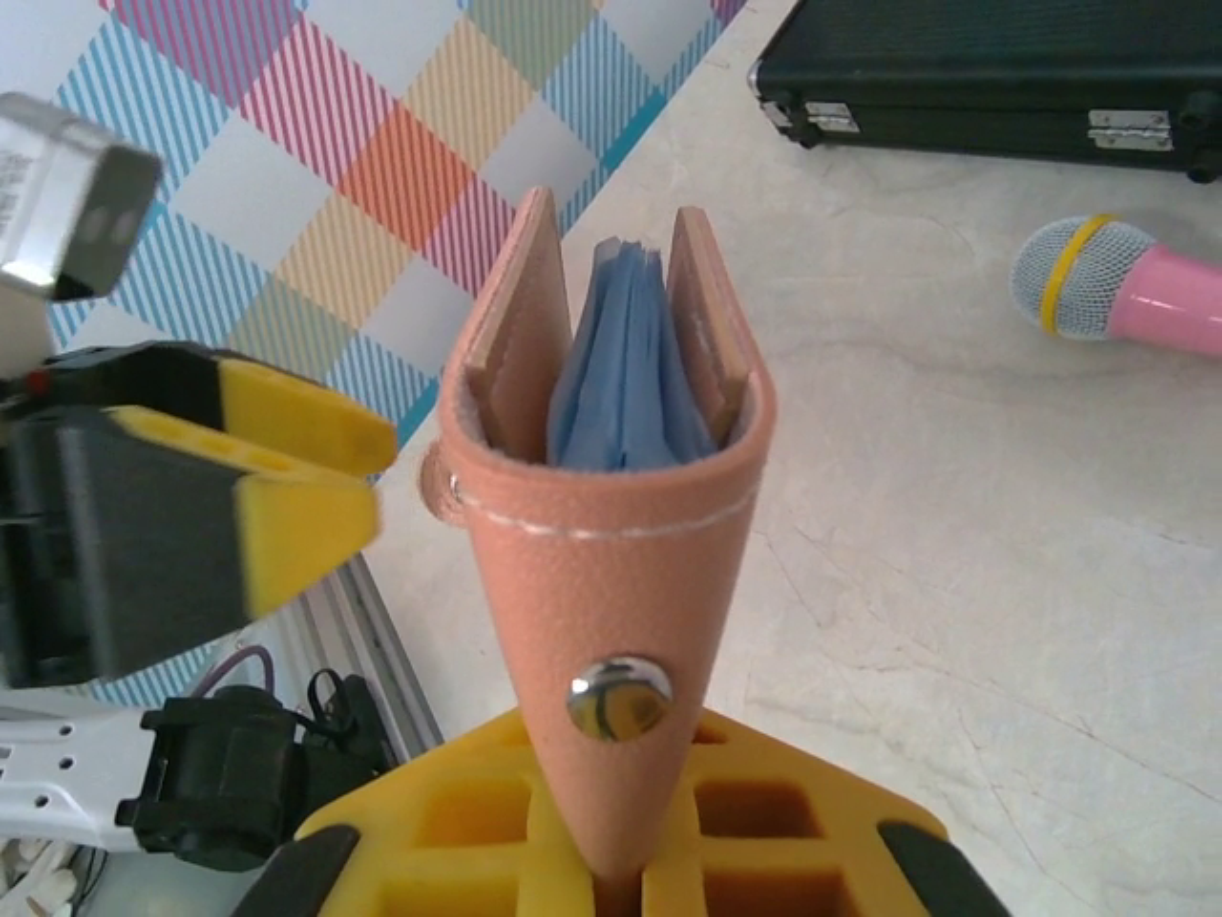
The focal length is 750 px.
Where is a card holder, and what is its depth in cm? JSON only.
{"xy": [613, 564], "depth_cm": 4.8}
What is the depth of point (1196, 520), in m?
0.28
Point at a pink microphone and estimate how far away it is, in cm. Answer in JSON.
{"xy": [1093, 277], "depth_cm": 29.7}
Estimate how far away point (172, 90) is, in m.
0.53
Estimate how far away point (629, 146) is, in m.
0.72
